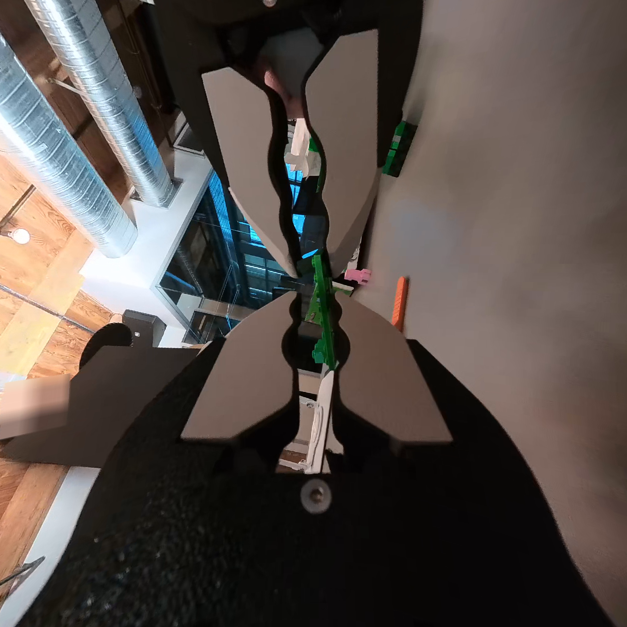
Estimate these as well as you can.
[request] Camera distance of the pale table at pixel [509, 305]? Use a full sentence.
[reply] The camera is separated from the pale table at pixel [509, 305] by 13.2 centimetres.
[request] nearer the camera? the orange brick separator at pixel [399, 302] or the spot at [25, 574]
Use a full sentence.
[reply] Between the orange brick separator at pixel [399, 302] and the spot at [25, 574], the one that comes first in depth is the orange brick separator at pixel [399, 302].
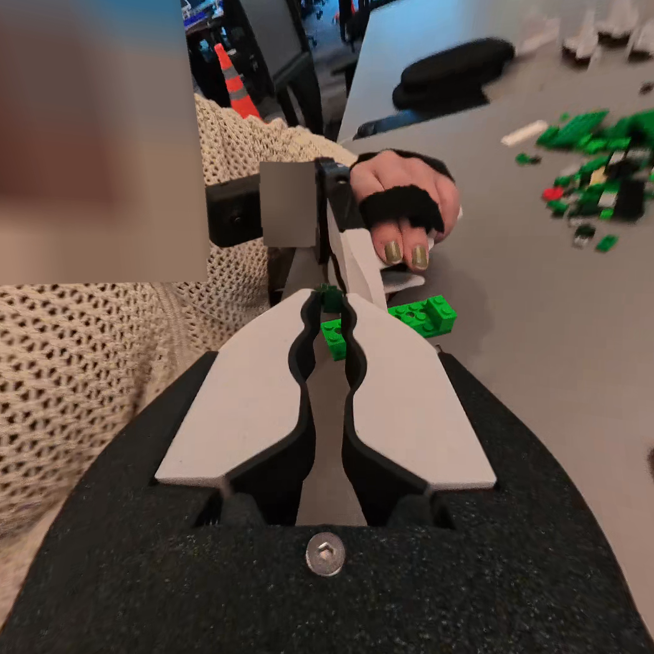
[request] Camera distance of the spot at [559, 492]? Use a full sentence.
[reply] The camera is separated from the spot at [559, 492] by 6.2 centimetres.
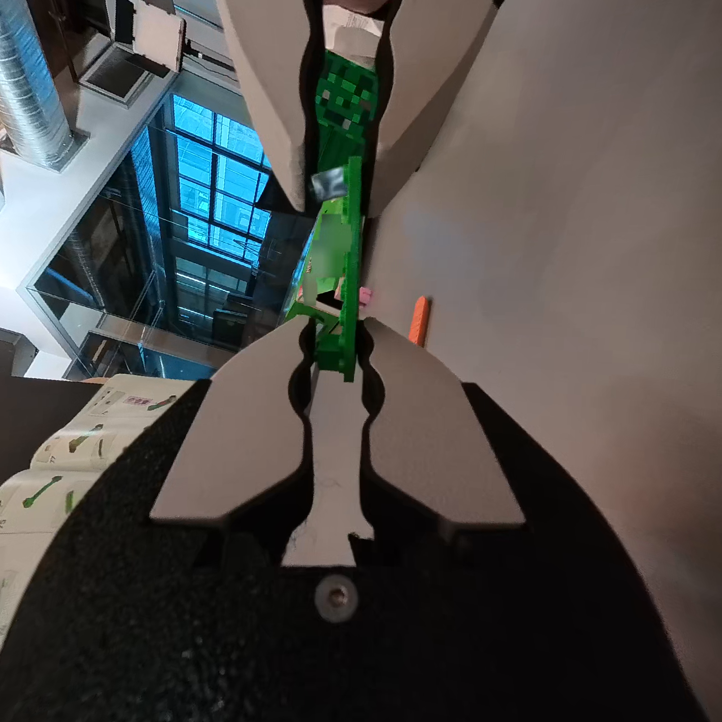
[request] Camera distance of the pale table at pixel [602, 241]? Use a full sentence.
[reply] The camera is separated from the pale table at pixel [602, 241] by 15.3 centimetres.
